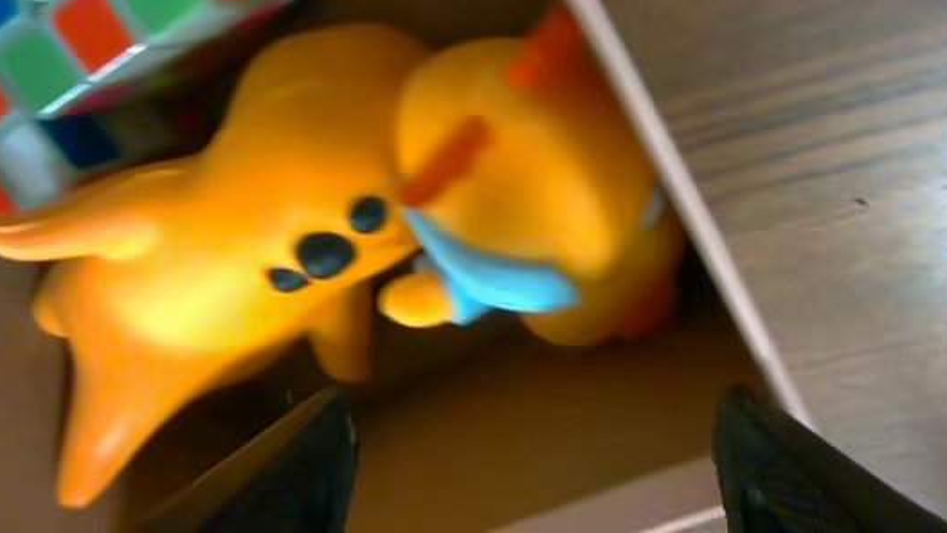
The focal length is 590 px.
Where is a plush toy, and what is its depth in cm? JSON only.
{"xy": [541, 215], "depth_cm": 12.1}
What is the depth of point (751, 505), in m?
0.08
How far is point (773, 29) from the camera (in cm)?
16.5
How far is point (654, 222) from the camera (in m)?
0.13
